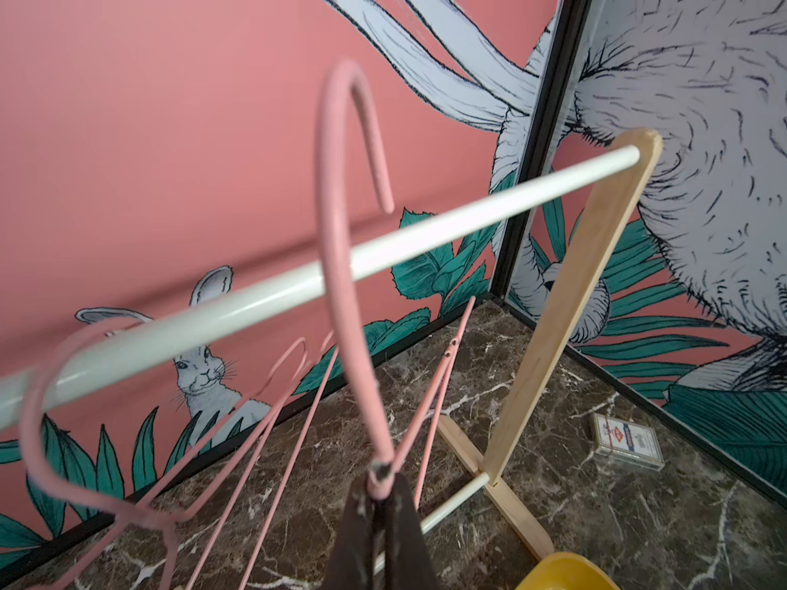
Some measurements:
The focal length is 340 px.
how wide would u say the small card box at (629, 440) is I'd estimate 6.2 cm.
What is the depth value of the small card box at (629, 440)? About 53.3 cm from the camera.
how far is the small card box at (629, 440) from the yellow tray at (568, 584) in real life I get 24.1 cm.
